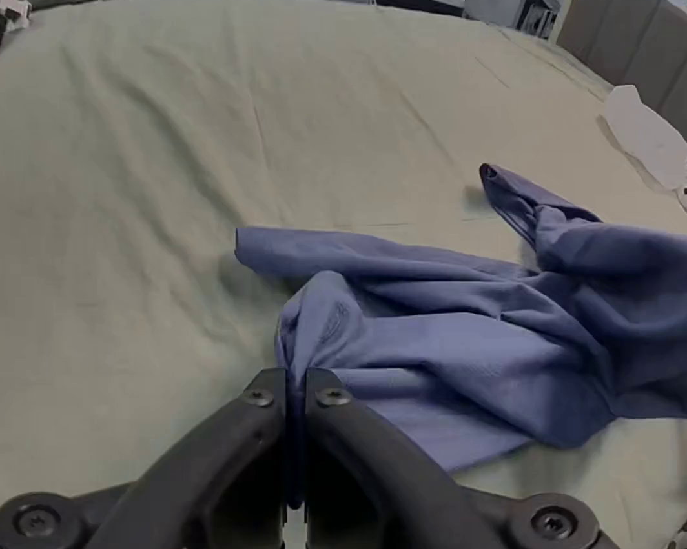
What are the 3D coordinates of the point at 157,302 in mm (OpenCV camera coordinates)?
(-124, 22, 227)

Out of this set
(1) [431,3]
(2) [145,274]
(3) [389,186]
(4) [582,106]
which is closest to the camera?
(2) [145,274]

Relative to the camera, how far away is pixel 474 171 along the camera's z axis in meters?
0.392

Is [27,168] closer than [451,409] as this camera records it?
No

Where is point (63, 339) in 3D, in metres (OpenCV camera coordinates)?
(-0.181, 0.051, 0.193)

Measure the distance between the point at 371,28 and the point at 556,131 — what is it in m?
0.421

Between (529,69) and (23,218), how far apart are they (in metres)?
0.966

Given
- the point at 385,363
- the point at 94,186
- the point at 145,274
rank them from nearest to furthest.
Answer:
the point at 385,363 → the point at 145,274 → the point at 94,186

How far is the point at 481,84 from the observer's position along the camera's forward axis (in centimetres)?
56.3

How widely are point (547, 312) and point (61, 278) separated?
347 millimetres

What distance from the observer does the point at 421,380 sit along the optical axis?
0.200m

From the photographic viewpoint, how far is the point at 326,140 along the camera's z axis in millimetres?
367

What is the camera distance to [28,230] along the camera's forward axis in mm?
225

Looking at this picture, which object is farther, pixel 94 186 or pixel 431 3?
pixel 431 3

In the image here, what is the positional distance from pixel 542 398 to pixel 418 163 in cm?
26.4

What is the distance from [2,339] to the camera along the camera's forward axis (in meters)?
0.177

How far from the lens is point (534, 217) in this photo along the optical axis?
13.82 inches

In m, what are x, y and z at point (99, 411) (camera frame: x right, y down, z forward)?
(-0.140, 0.089, 0.178)

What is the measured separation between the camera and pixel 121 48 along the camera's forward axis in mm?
426

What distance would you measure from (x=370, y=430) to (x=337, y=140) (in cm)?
34.0

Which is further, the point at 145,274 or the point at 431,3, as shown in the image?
the point at 431,3

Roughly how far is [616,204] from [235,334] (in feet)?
1.745

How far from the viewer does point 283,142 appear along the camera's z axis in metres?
0.351
